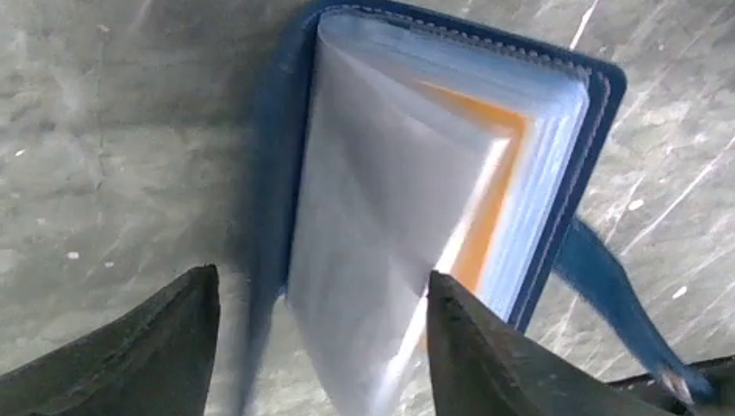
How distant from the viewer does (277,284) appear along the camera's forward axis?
0.231m

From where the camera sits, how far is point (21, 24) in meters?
0.145

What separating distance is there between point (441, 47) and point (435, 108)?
0.019m

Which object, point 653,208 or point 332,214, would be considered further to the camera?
point 653,208

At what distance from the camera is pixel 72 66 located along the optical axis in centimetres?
15.5

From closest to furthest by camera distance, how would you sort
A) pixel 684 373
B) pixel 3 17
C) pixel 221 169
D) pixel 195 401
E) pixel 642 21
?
pixel 195 401 < pixel 3 17 < pixel 684 373 < pixel 221 169 < pixel 642 21

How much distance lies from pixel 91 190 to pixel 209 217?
3.6cm

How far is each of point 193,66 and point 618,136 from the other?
17.2 cm

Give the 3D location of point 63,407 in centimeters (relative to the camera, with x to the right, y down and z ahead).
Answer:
(-3.4, 2.2, 7.3)

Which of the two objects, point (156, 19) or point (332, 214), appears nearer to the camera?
point (156, 19)

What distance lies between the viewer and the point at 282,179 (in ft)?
0.672

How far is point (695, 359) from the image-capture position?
45.6 cm

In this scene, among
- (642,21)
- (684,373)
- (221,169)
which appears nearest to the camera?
(684,373)

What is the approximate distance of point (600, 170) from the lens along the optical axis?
0.902 feet

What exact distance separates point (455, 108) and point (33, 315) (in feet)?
0.448

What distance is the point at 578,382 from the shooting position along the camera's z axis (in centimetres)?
8.7

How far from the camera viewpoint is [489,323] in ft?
0.355

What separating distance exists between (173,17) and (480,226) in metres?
0.088

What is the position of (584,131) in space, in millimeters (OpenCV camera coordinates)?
(52, -18, 163)

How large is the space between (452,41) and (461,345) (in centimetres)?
8.5

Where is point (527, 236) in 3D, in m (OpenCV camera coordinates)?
(0.040, 0.007, 0.170)

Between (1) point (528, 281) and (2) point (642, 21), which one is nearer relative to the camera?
(1) point (528, 281)

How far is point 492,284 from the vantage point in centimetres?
17.3
